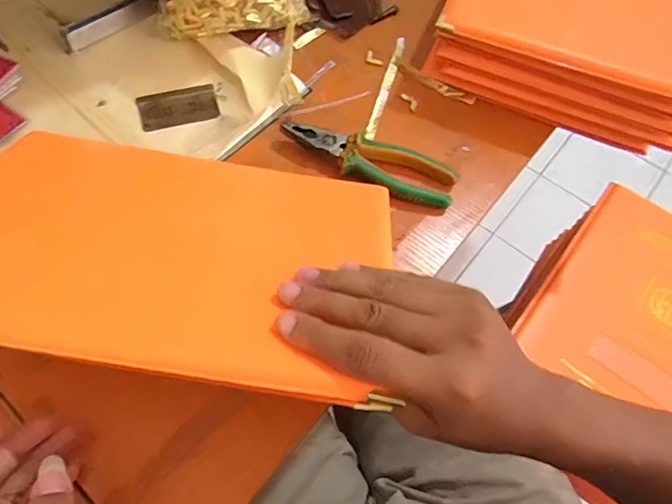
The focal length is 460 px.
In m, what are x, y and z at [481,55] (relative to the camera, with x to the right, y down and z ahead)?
(0.146, -0.198, 0.481)

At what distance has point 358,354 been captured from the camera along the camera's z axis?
9.46 inches

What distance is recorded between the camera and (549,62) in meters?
0.456

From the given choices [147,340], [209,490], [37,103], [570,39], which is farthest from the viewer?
[570,39]

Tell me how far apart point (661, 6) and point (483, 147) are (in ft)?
1.047

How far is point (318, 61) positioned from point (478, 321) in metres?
0.394

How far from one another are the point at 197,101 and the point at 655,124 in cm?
44.9

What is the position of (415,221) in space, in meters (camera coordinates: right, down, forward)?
(0.072, -0.028, 0.431)

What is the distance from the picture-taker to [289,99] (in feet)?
1.544

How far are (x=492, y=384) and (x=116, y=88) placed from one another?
45.4 centimetres

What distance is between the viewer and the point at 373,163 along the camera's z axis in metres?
0.440

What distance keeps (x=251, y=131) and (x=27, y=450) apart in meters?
0.328

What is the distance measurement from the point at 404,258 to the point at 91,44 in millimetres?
412

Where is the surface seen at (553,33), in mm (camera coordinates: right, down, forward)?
(383, -389, 861)

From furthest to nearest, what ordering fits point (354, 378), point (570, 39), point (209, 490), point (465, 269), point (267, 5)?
point (465, 269) → point (570, 39) → point (267, 5) → point (209, 490) → point (354, 378)

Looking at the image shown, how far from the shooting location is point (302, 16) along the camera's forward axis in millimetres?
538

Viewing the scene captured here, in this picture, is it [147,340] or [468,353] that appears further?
[147,340]

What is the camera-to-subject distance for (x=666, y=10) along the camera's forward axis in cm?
58.3

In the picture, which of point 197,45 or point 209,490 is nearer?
point 209,490

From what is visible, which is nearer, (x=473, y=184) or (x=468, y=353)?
(x=468, y=353)

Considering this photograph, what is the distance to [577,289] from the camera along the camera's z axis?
60.3cm

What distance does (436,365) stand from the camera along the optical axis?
0.773 feet

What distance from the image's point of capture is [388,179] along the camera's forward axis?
17.08 inches
